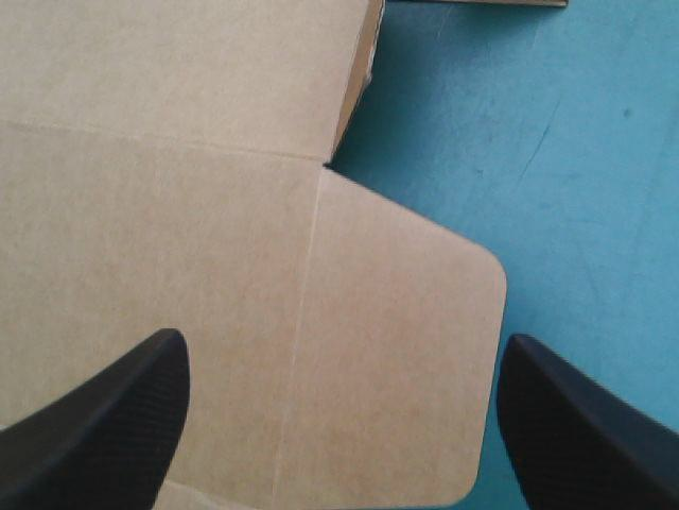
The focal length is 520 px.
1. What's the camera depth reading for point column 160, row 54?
0.320 m
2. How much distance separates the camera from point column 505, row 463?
0.254 m
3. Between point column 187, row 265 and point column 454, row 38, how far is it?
0.192 m
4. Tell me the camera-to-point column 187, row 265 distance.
0.299 m
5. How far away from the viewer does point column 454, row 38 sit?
0.280 m
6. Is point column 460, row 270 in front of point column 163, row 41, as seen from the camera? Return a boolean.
true
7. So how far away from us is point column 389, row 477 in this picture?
0.263 m
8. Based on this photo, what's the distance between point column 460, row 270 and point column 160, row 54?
0.218 m
